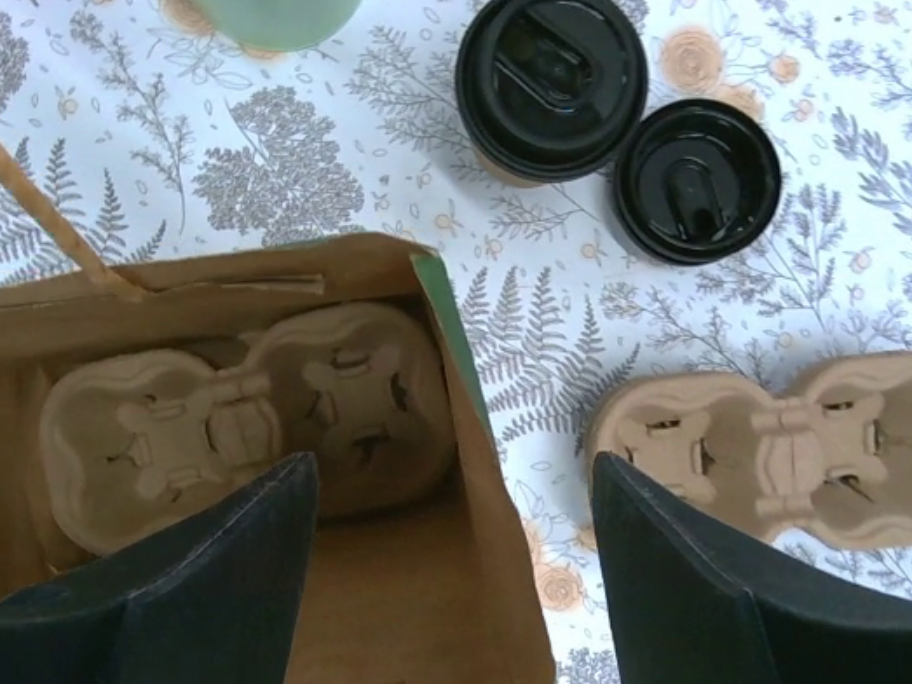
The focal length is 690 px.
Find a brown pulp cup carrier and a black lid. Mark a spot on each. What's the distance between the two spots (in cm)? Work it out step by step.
Brown pulp cup carrier: at (860, 459), depth ≈ 41.1 cm
Black lid: at (696, 171), depth ≈ 38.8 cm
Gap in the image plane ≈ 19.8 cm
Depth gap = 41.1 − 38.8 = 2.3 cm
Straight-line distance = √(gap in the image plane² + depth gap²) = √(19.8² + 2.3²) = 19.9 cm
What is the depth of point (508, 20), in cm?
29.2
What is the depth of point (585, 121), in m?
0.30
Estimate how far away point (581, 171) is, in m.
0.31
